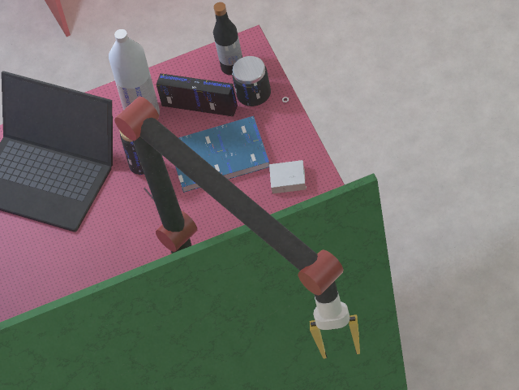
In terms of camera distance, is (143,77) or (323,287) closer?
(323,287)

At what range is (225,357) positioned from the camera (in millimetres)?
5285

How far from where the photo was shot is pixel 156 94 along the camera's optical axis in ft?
18.409

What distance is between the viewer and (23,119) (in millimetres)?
5524

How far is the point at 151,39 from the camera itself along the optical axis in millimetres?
6915

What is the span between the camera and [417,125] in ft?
21.601

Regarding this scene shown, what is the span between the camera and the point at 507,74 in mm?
6653

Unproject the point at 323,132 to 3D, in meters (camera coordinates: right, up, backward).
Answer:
(0.192, 0.188, -6.614)

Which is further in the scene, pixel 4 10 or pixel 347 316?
pixel 4 10

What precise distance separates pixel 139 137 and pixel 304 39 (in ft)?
6.703

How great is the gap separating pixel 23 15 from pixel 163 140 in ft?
7.665

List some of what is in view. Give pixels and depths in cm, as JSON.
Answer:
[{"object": "box", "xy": [197, 94], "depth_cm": 550.2}, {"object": "bottle", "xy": [130, 71], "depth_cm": 537.9}]

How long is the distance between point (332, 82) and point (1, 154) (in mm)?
1481

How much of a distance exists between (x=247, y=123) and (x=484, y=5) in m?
1.567

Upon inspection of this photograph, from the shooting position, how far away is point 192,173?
4801 mm

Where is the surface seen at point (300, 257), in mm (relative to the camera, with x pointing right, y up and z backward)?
(88, -133, -4746)

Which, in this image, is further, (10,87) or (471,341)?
(471,341)

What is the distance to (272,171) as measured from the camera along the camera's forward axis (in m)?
5.388
